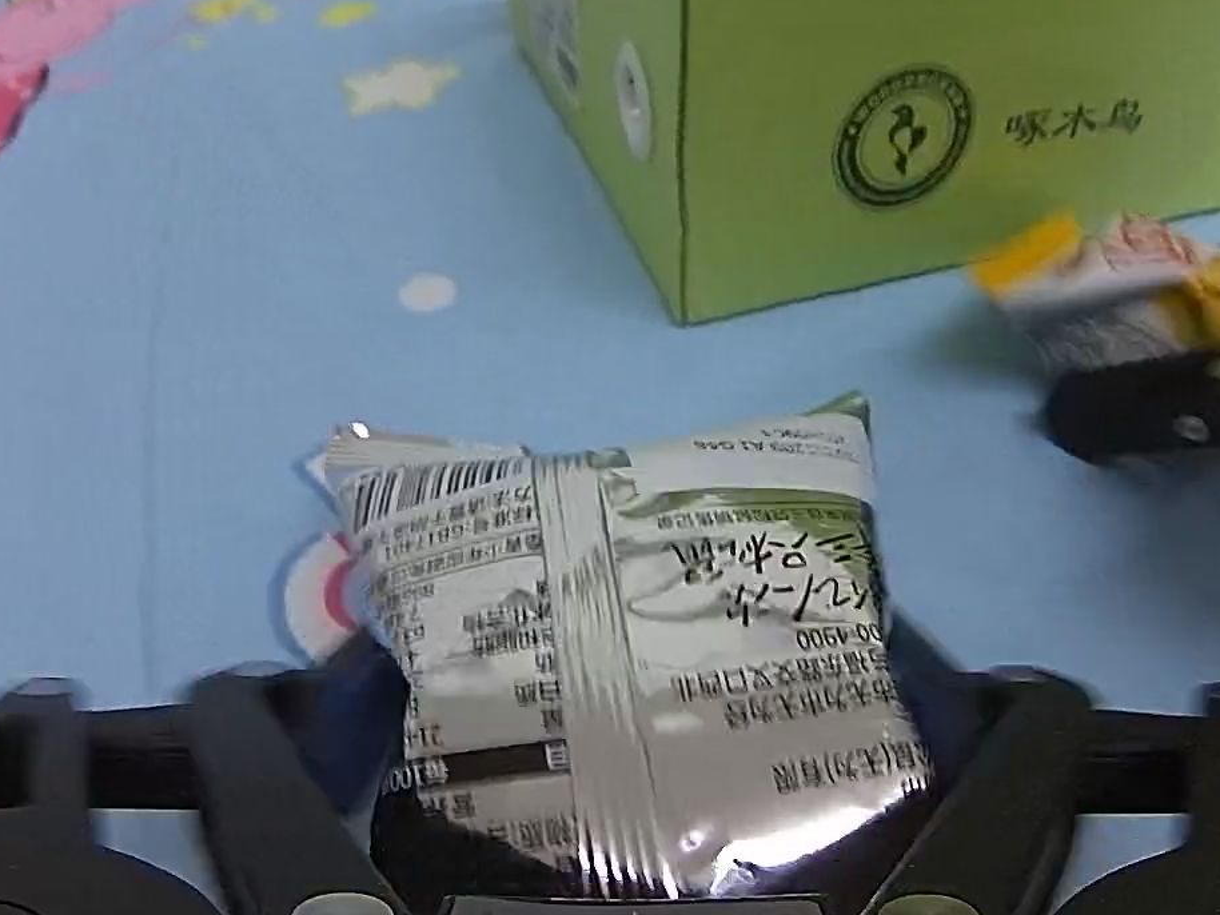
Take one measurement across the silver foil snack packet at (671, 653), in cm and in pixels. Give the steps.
Physical size ≈ 6.0 cm
Endpoints: (404, 670), (883, 640)
Apparent size = √((883 - 404)² + (670 - 640)²) = 480 px
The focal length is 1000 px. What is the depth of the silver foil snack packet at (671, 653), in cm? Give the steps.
Distance from the camera = focal length × physical size / apparent size = 1000 × 6.0 / 480 = 12.5 cm
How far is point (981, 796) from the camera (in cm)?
7.5
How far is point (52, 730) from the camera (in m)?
0.08
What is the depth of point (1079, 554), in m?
0.18
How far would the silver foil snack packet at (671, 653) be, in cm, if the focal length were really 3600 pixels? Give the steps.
Distance from the camera = focal length × physical size / apparent size = 3600 × 6.0 / 480 = 45.0 cm
